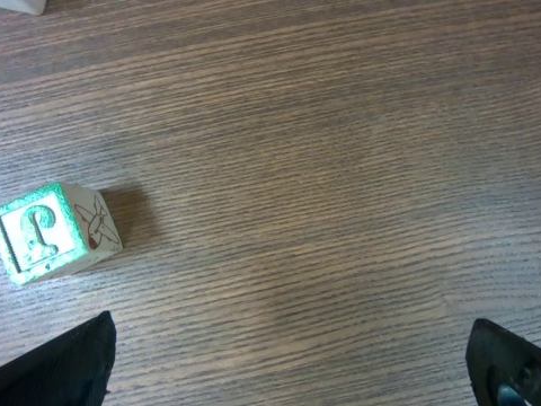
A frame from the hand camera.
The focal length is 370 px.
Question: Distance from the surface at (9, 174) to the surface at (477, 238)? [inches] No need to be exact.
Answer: About 8 inches apart.

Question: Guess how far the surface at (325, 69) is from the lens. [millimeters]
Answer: It's about 169 millimeters away.

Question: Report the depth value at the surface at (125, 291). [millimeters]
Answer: 164 millimeters.

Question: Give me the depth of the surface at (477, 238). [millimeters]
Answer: 161 millimeters from the camera.

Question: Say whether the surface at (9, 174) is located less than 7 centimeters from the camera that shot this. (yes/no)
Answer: No.

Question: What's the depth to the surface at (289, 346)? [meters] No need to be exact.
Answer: 0.16 meters.

